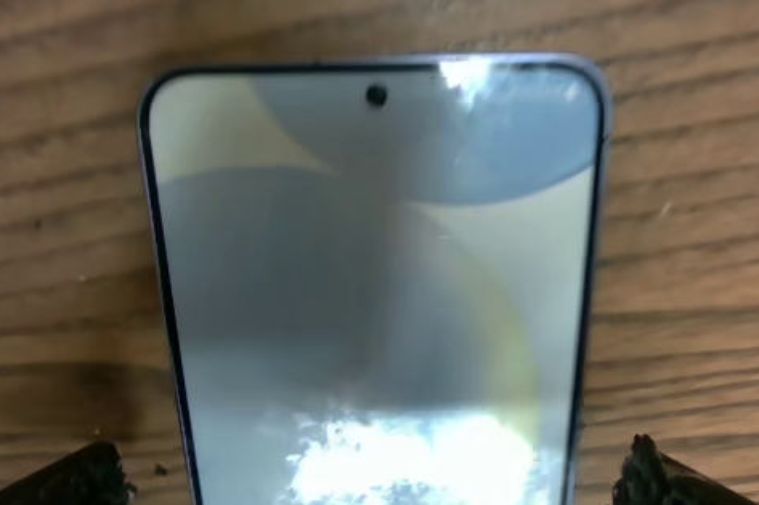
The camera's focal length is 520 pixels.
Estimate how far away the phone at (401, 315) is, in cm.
9.2
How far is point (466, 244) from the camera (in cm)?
8.8
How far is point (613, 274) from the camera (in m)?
0.101
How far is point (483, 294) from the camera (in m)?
0.091
